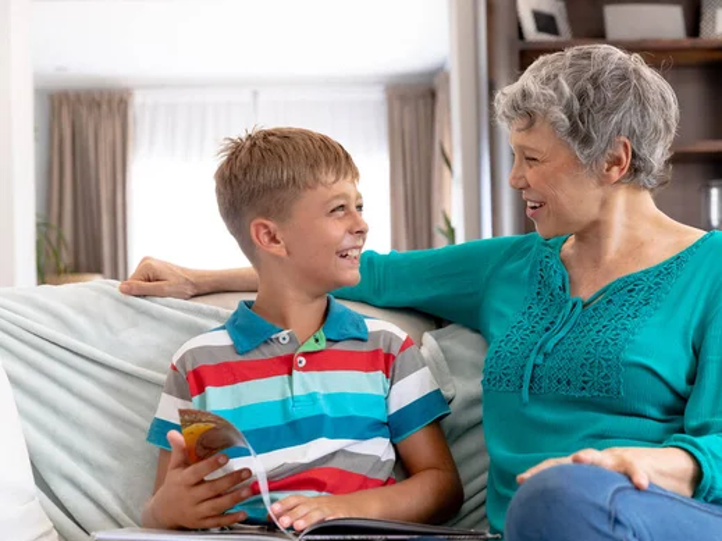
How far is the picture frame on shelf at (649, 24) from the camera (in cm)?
371.7
